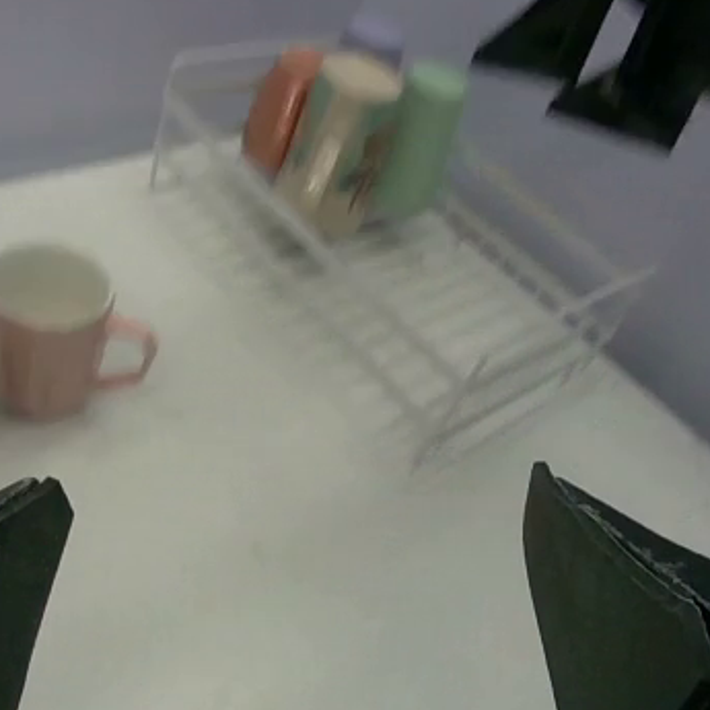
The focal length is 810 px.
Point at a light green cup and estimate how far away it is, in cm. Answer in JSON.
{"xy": [431, 103], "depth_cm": 73.6}
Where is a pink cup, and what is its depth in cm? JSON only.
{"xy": [56, 375], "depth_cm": 53.7}
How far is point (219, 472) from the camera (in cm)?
59.9
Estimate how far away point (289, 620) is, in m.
0.537
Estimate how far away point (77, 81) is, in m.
0.755
